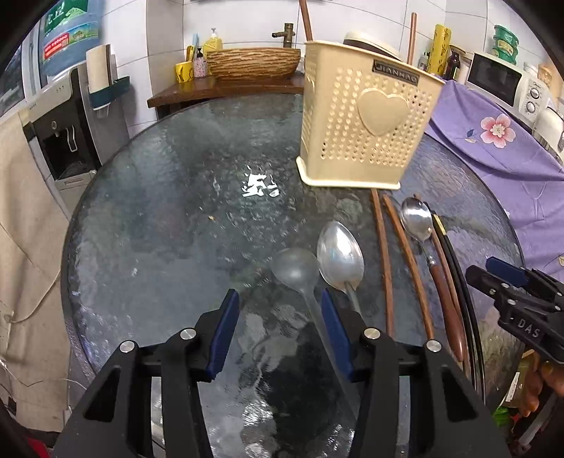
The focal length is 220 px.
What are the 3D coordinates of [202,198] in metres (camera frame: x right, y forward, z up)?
(-0.085, 0.219, 0.042)

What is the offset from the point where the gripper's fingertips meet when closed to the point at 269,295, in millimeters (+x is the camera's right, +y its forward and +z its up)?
(-8, 24, -8)

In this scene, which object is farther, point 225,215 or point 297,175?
point 297,175

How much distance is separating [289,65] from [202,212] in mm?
767

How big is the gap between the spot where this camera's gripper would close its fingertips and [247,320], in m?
0.034

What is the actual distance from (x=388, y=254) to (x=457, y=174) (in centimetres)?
33.1

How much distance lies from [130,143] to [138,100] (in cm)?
56.5

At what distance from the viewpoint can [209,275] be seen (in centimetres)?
16.2

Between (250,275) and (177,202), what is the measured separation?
0.121 m

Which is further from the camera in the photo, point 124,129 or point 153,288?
point 124,129

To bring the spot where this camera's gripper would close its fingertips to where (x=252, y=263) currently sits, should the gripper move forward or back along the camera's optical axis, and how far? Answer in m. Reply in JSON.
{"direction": "forward", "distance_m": 0.041}

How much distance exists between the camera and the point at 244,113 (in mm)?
401

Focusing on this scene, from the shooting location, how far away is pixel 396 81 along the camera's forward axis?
0.139 m

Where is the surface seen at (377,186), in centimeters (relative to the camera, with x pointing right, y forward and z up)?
(11.8, 24.3, 6.2)

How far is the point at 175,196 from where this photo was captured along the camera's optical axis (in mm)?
220

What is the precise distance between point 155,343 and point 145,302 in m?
0.035

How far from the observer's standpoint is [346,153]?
0.208 meters

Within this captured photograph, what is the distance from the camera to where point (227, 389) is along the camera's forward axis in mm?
109

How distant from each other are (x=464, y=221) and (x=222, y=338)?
331 millimetres

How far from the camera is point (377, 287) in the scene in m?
0.161

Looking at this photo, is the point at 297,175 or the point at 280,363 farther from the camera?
the point at 297,175

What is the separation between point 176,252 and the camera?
0.174 m

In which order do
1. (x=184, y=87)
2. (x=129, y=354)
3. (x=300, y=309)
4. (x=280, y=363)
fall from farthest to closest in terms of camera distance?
(x=184, y=87) > (x=300, y=309) > (x=280, y=363) > (x=129, y=354)

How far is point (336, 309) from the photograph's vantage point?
3.75 inches

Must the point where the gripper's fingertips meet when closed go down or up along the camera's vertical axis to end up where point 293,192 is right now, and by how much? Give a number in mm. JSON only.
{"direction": "up", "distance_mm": 83}

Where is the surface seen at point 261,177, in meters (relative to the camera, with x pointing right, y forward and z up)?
(-0.024, 0.247, 0.071)

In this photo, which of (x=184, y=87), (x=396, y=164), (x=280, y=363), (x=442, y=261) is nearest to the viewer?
(x=280, y=363)
